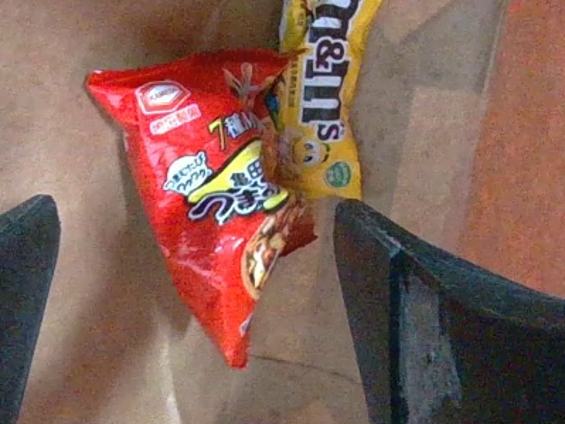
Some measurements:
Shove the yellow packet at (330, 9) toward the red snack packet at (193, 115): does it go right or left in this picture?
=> left
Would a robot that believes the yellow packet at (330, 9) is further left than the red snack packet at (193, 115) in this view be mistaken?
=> yes
